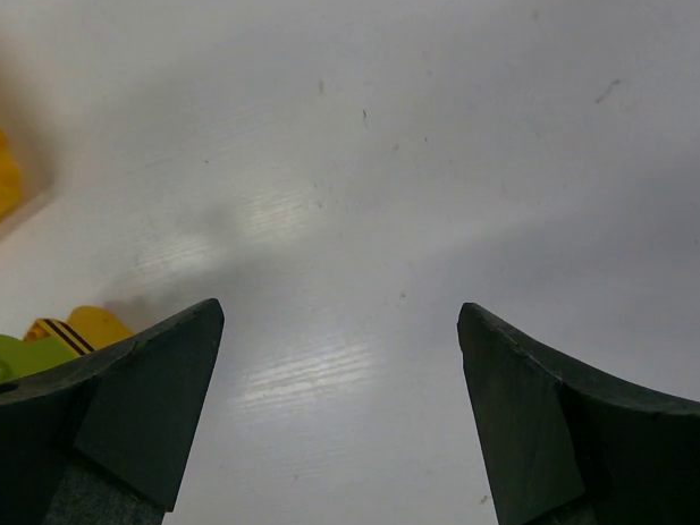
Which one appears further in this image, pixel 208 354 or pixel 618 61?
pixel 618 61

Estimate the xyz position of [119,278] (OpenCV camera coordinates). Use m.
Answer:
(-0.175, 0.012, 0.338)

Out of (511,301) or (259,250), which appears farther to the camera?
(259,250)

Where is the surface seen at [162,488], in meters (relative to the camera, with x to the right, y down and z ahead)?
(-0.046, 0.055, 0.109)

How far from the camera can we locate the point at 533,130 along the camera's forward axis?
27.7 centimetres

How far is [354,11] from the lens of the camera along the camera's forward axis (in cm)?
28.6

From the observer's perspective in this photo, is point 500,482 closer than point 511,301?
Yes

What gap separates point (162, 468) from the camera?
10.9cm

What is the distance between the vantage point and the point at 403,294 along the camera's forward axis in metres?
0.304

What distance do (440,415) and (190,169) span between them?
0.814 feet

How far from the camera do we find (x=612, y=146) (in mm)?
271

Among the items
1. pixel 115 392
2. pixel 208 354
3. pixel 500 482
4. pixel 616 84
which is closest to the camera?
pixel 115 392

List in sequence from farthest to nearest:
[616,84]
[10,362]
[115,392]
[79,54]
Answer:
[79,54] > [616,84] > [10,362] > [115,392]

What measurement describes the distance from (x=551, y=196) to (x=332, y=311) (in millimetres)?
163

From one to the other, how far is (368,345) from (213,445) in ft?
0.481

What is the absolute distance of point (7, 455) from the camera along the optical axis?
6.1 centimetres

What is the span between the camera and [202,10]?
0.302 m

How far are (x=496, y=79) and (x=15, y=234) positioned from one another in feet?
1.230

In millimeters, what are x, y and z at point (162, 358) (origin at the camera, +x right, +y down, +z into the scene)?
(-45, 23, 108)

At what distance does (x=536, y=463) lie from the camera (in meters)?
0.087

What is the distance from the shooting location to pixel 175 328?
11.6 cm

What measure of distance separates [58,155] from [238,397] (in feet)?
0.747

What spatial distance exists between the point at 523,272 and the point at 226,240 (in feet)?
0.674
